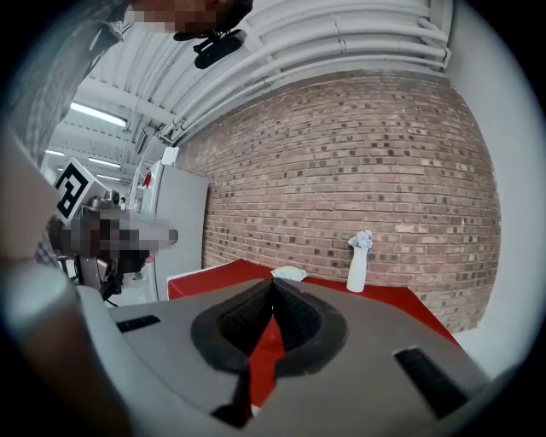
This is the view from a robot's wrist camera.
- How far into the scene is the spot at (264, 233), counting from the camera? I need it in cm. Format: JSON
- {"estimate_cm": 96.5}
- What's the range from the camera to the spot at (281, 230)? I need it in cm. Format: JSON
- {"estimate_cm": 90.3}
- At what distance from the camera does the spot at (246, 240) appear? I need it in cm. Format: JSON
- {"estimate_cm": 104.5}
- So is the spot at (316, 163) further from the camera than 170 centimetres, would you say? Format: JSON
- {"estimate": false}
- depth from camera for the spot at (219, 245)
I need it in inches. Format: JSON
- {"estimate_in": 47.5}
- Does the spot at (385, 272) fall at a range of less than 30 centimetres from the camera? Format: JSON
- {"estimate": false}
